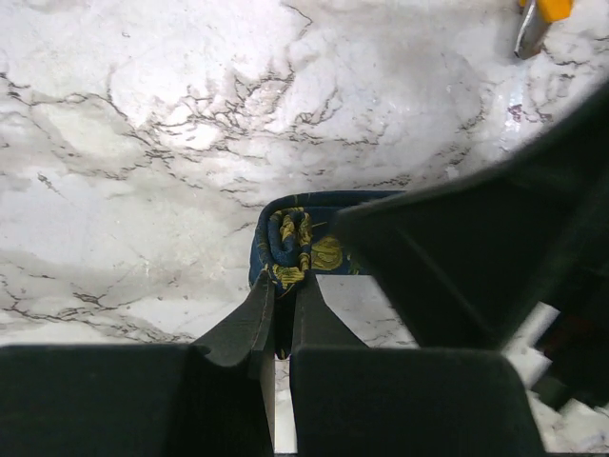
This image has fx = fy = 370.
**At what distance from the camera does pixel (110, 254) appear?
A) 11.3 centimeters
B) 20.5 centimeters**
B

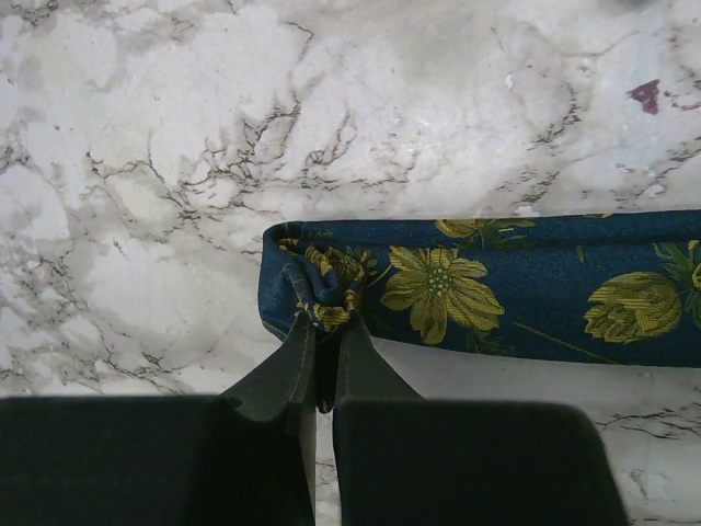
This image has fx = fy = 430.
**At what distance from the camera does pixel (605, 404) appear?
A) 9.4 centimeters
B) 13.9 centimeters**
B

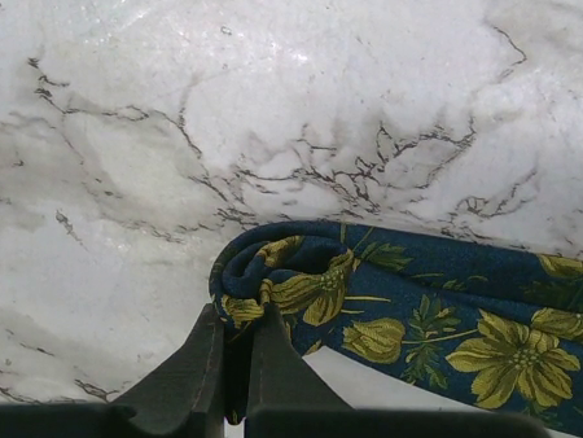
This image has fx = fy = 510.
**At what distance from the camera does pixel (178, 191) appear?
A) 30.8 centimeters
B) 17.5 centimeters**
B

